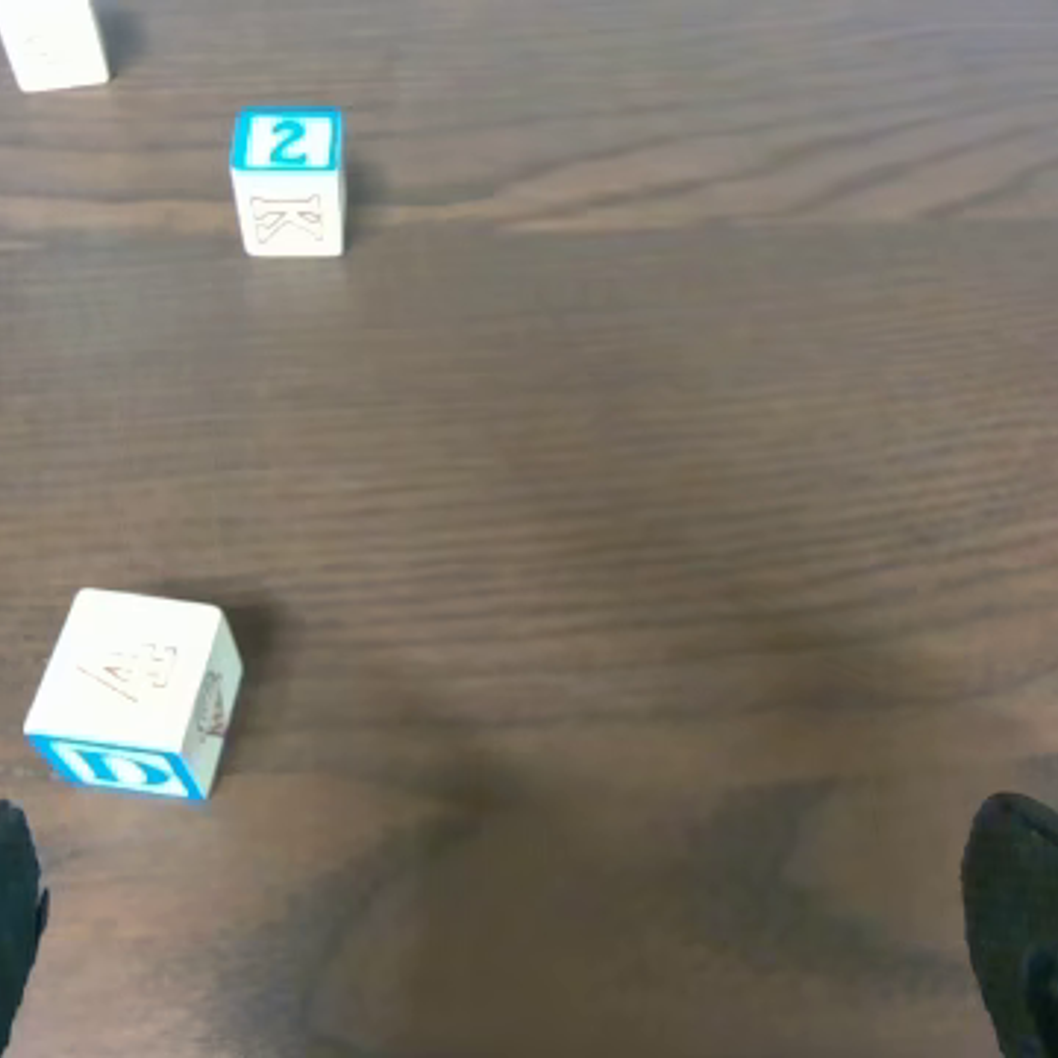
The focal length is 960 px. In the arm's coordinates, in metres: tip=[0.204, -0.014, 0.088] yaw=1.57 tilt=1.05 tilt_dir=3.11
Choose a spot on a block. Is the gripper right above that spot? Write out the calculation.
Block: pixel (130, 709)
Going straight down, the gripper lands at: (460, 1023)
Offset right in the image ≈ -0.062 m
Offset up in the image ≈ 0.047 m
Image right, in the arm's axes = (cos(yaw), sin(yaw)) = (cos(1.57), sin(1.57)) = (0.001, 1.000)
Image up, in the arm's axes = (-sin(yaw), cos(yaw)) = (-1.000, 0.001)
Move = offset right × image right + offset up × image up = -0.062 × (0.001, 1.000) + 0.047 × (-1.000, 0.001) = (-0.047, -0.062) m
Target = tip + move = (0.204, -0.014) + (-0.047, -0.062) = (0.157, -0.076) m
Length of the move = √((-0.047)² + (-0.062)²) = 0.078 m
Lined up (within 0.02 m)? 0.078 ≥ 0.02, so no
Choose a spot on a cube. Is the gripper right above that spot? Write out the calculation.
Cube: pixel (45, 63)
Going straight down, the gripper lands at: (460, 1023)
Offset right in the image ≈ -0.146 m
Offset up in the image ≈ 0.286 m
Image right, in the arm's axes = (cos(yaw), sin(yaw)) = (cos(1.57), sin(1.57)) = (0.001, 1.000)
Image up, in the arm's axes = (-sin(yaw), cos(yaw)) = (-1.000, 0.001)
Move = offset right × image right + offset up × image up = -0.146 × (0.001, 1.000) + 0.286 × (-1.000, 0.001) = (-0.286, -0.146) m
Target = tip + move = (0.204, -0.014) + (-0.286, -0.146) = (-0.082, -0.160) m
Length of the move = √((-0.286)² + (-0.146)²) = 0.321 m
Lined up (within 0.02 m)? 0.321 ≥ 0.02, so no
